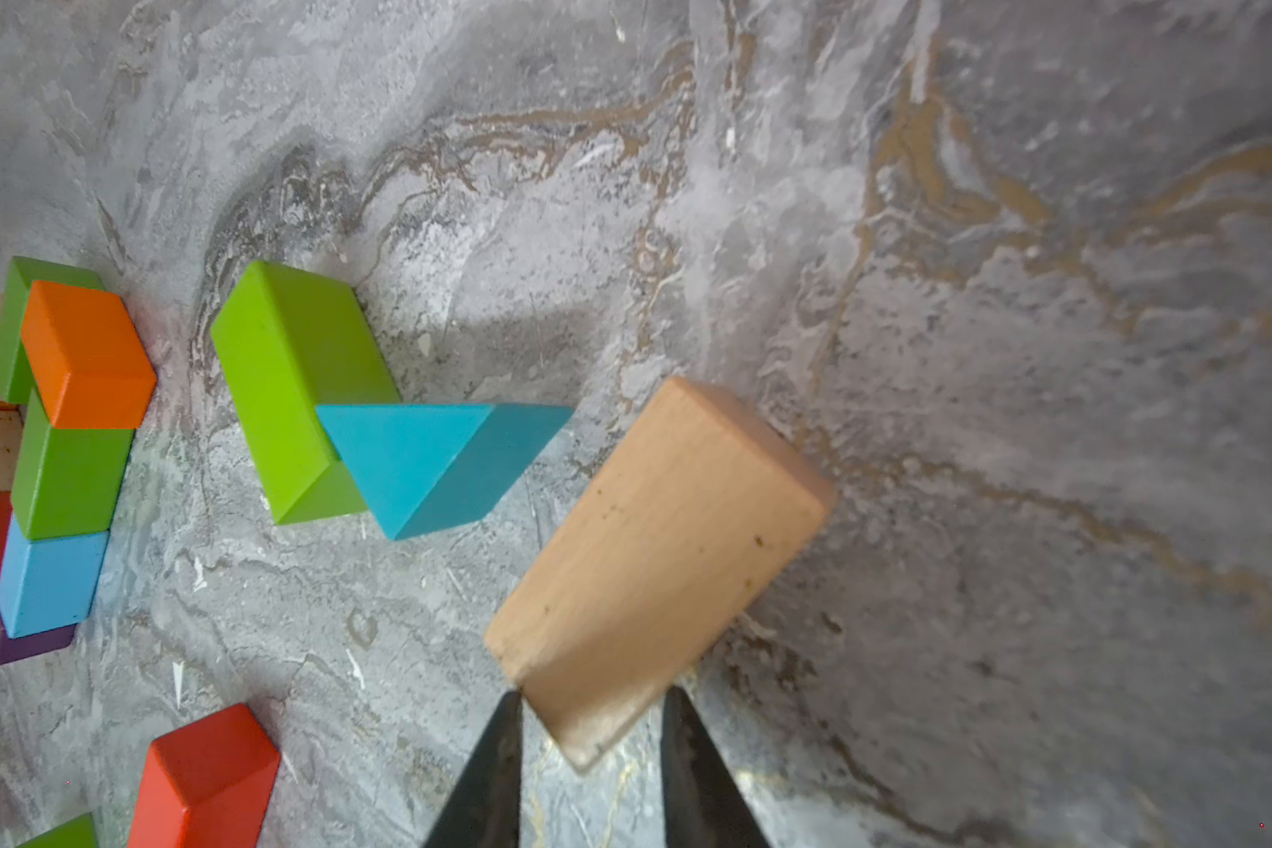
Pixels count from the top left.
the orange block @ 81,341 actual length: 67 mm
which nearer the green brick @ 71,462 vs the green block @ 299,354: the green block
